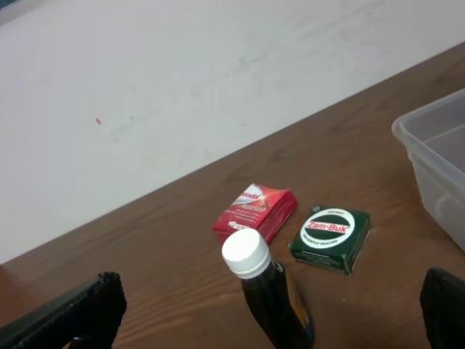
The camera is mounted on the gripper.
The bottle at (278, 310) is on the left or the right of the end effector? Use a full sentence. From the hand's current position, the bottle at (278, 310) is to the right.
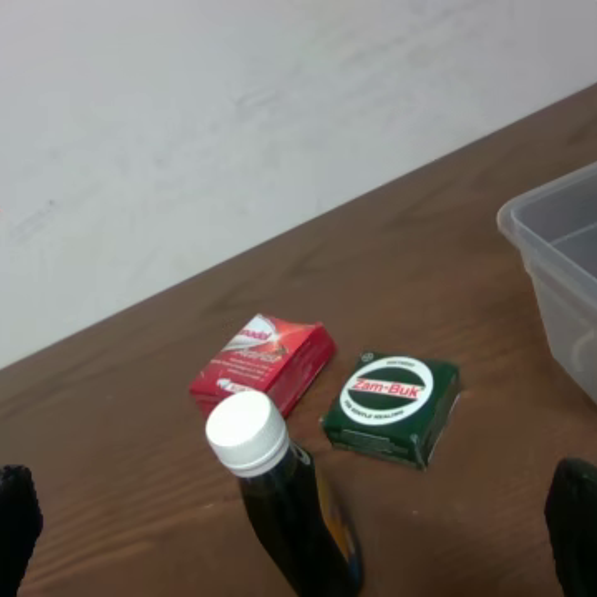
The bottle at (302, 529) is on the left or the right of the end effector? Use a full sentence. From the hand's current position, the bottle at (302, 529) is to the right.
